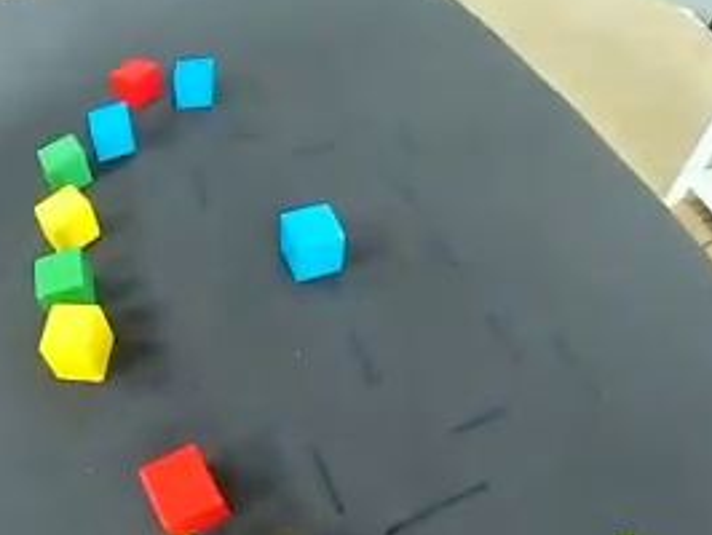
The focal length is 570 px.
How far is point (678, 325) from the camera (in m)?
0.369
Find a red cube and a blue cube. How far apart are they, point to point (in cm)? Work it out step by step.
Red cube: at (180, 488), depth ≈ 22.6 cm
Blue cube: at (311, 234), depth ≈ 31.3 cm
Difference in the image plane ≈ 13.3 cm
Depth difference = 31.3 - 22.6 = 8.7 cm
Straight-line distance = √(difference in the image plane² + depth difference²) = √(13.3² + 8.7²) = 15.9 cm
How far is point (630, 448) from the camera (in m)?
0.312
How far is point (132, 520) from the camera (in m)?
0.240
